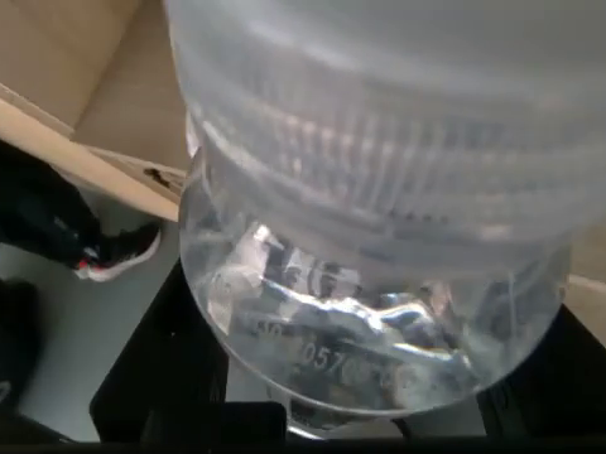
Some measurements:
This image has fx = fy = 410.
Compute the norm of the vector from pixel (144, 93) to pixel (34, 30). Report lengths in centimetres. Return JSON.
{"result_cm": 18.5}

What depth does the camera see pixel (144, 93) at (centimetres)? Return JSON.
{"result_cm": 74.8}

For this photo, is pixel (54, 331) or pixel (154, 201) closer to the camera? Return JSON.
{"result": "pixel (154, 201)"}

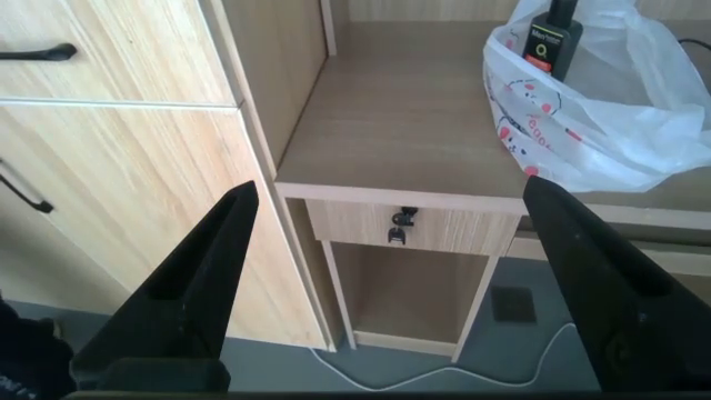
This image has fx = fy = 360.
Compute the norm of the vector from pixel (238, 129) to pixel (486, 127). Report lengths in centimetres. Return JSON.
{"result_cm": 33.4}

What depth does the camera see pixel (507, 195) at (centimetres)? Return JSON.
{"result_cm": 43.6}

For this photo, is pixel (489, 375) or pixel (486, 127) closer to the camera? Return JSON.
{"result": "pixel (486, 127)"}

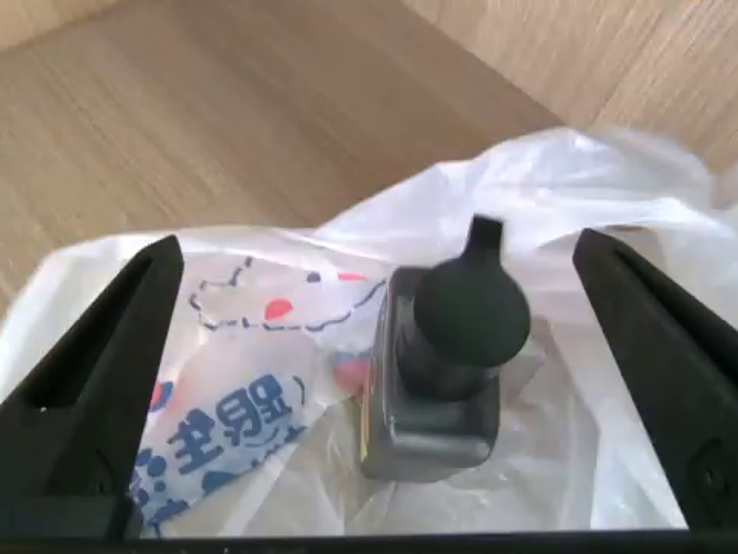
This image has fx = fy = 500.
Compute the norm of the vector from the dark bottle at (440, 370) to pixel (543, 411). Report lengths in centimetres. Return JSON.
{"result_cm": 11.7}

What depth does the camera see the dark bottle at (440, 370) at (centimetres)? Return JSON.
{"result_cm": 13.5}

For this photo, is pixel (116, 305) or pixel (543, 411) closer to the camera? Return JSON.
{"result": "pixel (116, 305)"}

